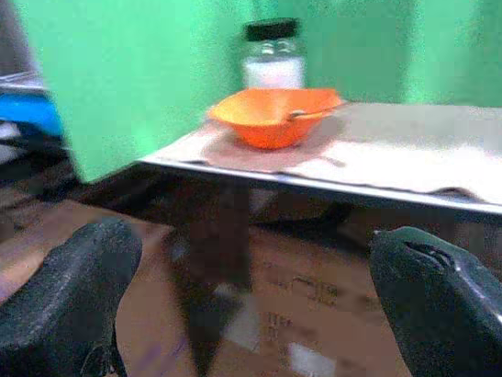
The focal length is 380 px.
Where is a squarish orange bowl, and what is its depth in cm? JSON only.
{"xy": [262, 105], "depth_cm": 62.6}
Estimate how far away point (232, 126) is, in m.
0.518
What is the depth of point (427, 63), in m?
0.605
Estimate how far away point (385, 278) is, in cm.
9.1
